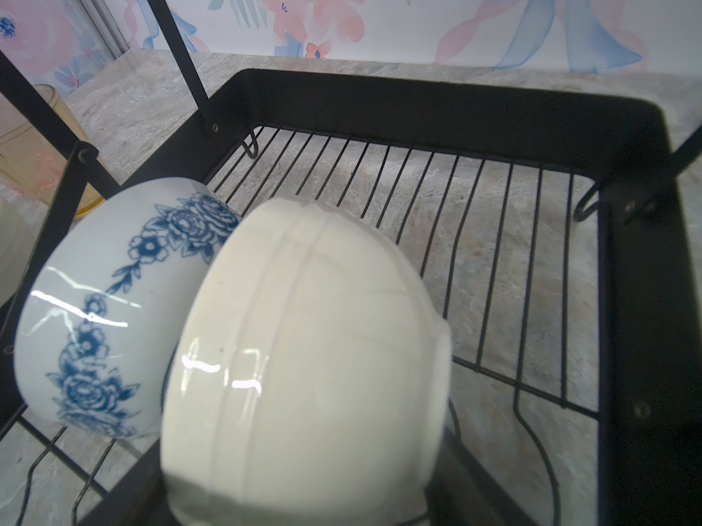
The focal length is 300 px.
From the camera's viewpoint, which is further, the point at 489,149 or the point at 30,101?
the point at 489,149

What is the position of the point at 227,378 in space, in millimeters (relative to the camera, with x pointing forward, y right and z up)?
(61, -27, -24)

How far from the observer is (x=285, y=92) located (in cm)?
24.7

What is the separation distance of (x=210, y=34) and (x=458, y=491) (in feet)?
1.969

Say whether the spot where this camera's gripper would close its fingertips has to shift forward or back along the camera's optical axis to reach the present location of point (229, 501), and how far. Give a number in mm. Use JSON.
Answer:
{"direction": "back", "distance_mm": 32}

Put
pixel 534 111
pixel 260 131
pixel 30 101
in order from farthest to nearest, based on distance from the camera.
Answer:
1. pixel 260 131
2. pixel 534 111
3. pixel 30 101

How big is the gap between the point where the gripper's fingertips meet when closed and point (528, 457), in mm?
127

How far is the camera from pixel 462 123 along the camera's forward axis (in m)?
0.223

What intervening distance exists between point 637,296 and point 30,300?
0.241 meters

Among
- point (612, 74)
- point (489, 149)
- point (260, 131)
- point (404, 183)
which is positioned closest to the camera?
point (489, 149)

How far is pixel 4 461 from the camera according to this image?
154 millimetres

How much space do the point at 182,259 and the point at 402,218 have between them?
0.171 meters

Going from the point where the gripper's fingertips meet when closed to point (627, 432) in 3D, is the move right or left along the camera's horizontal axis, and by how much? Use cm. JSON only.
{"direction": "right", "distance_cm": 12.3}

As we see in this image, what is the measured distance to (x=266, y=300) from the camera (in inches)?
2.67

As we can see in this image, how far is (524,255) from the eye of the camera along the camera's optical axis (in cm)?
21.5

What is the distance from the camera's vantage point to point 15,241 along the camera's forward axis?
0.194m

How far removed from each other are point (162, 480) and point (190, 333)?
3.4 cm

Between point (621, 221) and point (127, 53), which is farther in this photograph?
point (127, 53)

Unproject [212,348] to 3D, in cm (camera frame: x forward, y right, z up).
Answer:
(6.3, -3.2, -1.8)

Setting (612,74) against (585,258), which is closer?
(585,258)

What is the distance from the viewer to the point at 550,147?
21.6 cm

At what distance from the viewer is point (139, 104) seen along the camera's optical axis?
1.231 ft

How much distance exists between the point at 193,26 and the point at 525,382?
611 millimetres

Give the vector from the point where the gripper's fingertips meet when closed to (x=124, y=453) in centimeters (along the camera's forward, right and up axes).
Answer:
(6.5, -11.9, -5.7)

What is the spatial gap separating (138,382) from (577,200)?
283 millimetres

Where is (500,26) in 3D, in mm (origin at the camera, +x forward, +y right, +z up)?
(345, 156, 237)

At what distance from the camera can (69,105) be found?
1.286ft
